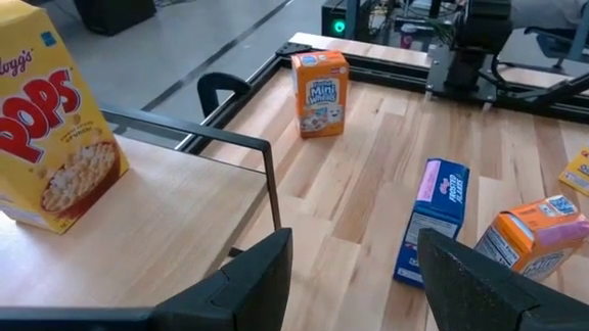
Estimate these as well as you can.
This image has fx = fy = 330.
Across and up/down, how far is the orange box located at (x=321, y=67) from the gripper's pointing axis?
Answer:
0.022 m to the left / 0.054 m up.
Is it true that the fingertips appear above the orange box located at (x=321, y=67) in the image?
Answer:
No.
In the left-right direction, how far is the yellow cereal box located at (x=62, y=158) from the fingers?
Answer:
0.182 m to the left.
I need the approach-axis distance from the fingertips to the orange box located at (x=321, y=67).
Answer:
0.392 m.
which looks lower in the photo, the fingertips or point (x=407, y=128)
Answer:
The fingertips.
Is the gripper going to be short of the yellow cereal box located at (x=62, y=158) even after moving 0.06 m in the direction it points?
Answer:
Yes.
